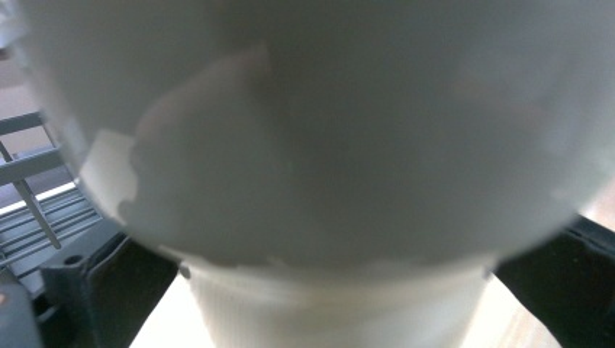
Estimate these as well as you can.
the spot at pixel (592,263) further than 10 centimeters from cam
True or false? False
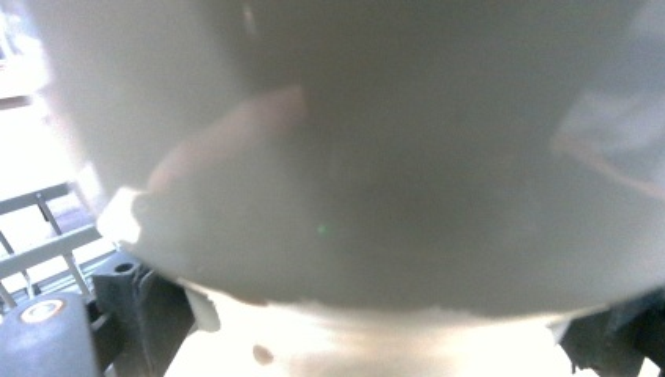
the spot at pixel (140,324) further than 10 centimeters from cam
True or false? False
